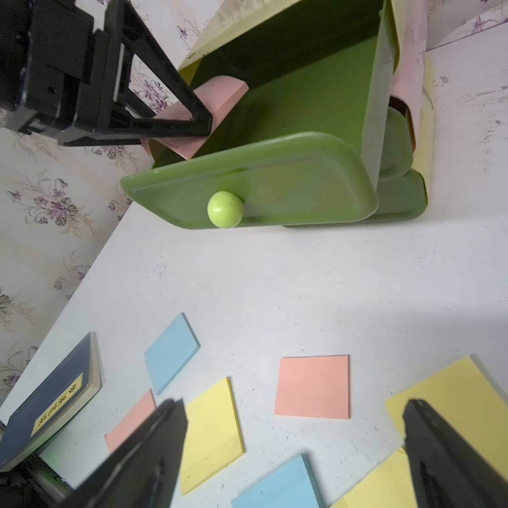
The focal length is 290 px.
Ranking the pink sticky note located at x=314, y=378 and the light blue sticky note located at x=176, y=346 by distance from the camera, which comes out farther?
Between the pink sticky note located at x=314, y=378 and the light blue sticky note located at x=176, y=346, the more distant from the lens is the light blue sticky note.
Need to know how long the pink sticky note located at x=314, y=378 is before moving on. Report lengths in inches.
The length of the pink sticky note located at x=314, y=378 is about 2.9 inches.
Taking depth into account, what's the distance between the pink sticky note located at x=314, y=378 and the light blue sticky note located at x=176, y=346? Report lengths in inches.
The actual distance between the pink sticky note located at x=314, y=378 and the light blue sticky note located at x=176, y=346 is close to 8.4 inches.
